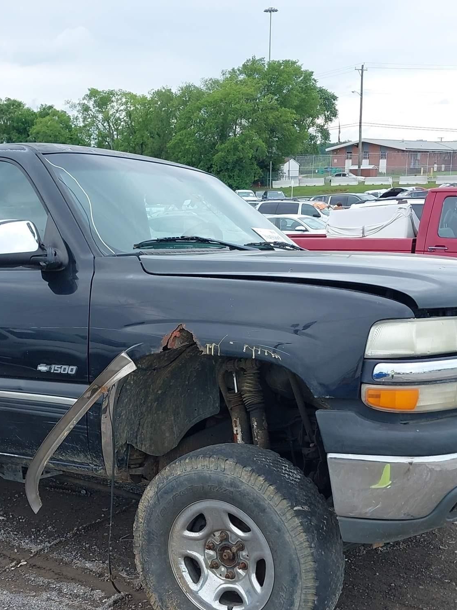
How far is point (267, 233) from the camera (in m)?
4.22
